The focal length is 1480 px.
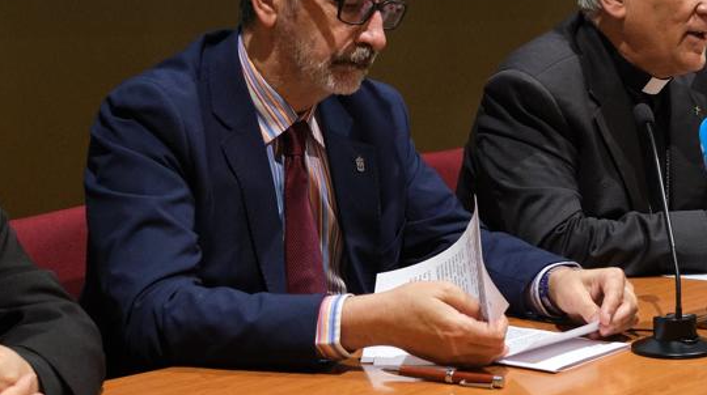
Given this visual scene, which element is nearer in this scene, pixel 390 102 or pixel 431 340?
pixel 431 340

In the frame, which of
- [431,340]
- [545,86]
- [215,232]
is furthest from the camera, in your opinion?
[545,86]

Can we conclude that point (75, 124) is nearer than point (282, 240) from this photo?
No

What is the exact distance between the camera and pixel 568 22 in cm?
297

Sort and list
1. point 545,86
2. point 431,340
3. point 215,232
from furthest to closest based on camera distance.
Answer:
point 545,86 > point 215,232 > point 431,340

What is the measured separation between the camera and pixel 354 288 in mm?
2515

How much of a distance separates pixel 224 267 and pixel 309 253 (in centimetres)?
15

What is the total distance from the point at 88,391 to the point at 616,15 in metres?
1.51

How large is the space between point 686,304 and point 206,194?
0.79 m

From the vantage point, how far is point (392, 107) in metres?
2.62

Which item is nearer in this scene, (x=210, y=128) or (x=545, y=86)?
(x=210, y=128)

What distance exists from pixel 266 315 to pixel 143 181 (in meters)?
0.36

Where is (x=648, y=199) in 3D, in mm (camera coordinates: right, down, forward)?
(578, 4, 2881)

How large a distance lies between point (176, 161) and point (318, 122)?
32 centimetres

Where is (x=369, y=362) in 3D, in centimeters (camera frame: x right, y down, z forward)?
(2, 23, 205)

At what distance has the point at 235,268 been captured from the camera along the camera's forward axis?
2345 mm

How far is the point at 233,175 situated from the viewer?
91.8 inches

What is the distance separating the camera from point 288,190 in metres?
2.42

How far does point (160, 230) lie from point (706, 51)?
1.40 meters

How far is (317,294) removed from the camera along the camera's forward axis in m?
2.29

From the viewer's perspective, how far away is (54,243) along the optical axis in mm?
2473

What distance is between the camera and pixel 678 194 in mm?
2940

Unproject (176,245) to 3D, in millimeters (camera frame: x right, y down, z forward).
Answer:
(-259, 69, 2185)
